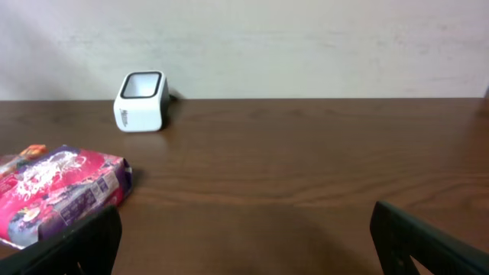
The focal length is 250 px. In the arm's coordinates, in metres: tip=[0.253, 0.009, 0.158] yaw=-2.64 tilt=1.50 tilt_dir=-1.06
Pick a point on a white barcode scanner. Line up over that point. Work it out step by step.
White barcode scanner: at (141, 102)
Going straight down, the gripper lands: below the image
Error right in the image ≈ -0.192 m
Error up in the image ≈ 0.361 m
Image right, in the arm's axes = (cos(yaw), sin(yaw)) = (cos(-2.64), sin(-2.64)) = (-0.877, -0.481)
Image up, in the arm's axes = (-sin(yaw), cos(yaw)) = (0.481, -0.877)
Move = error right × image right + error up × image up = -0.192 × (-0.877, -0.481) + 0.361 × (0.481, -0.877) = (0.342, -0.224) m
Goal = tip + move = (0.253, 0.009) + (0.342, -0.224) = (0.595, -0.215) m
Length of the move = √(0.342² + (-0.224)²) = 0.409 m
Lined up already (within 0.02 m)? 0.409 ≥ 0.02, so no
